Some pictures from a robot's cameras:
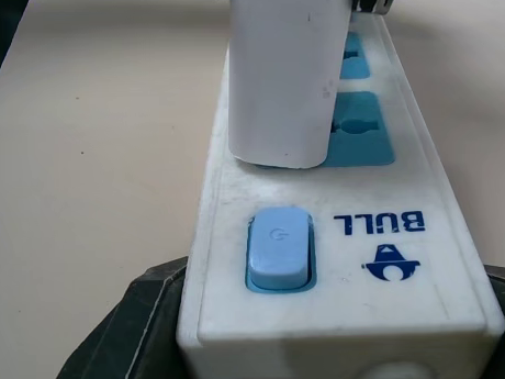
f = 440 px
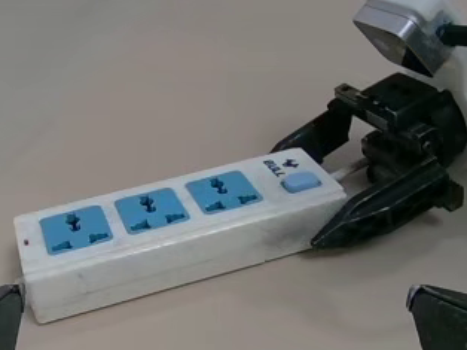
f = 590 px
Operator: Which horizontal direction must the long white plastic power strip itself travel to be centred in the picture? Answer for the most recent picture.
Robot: right
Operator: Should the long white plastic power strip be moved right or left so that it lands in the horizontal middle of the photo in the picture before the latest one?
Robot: left
